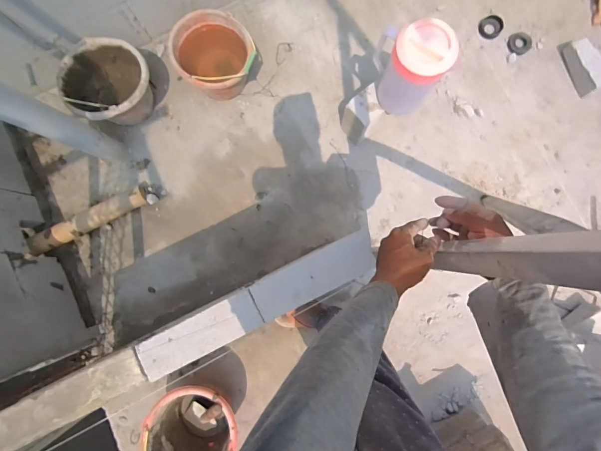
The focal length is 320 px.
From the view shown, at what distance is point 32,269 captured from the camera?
1090 millimetres

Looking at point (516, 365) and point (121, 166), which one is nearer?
point (516, 365)

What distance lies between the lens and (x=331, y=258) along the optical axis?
601 mm

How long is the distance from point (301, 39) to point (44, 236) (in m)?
1.275

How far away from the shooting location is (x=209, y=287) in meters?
1.231

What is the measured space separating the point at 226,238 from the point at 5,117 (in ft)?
2.382

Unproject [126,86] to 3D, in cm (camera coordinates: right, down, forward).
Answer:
(-66.8, -53.4, 122.7)

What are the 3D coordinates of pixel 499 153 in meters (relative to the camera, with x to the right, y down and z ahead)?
(0.786, -0.283, 1.266)

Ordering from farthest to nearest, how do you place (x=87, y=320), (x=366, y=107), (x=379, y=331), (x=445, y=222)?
(x=87, y=320) → (x=366, y=107) → (x=445, y=222) → (x=379, y=331)

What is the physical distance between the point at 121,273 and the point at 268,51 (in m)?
1.067

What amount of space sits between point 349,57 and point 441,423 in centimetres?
144.9

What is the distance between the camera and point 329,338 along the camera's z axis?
33.3 cm

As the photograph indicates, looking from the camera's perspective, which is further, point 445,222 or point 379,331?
point 445,222

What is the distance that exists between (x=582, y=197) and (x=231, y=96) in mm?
1448

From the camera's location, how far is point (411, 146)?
1283mm

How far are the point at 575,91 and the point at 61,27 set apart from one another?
76.90 inches

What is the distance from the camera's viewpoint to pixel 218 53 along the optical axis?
123.2 centimetres

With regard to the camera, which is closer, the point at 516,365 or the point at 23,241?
the point at 516,365

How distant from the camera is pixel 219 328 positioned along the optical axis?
0.601m

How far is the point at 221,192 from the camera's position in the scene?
1265mm

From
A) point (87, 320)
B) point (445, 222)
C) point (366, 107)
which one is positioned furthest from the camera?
point (87, 320)

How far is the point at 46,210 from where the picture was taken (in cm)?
127.7

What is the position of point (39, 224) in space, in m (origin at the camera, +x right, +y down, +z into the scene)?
(-1.018, -0.003, 1.250)
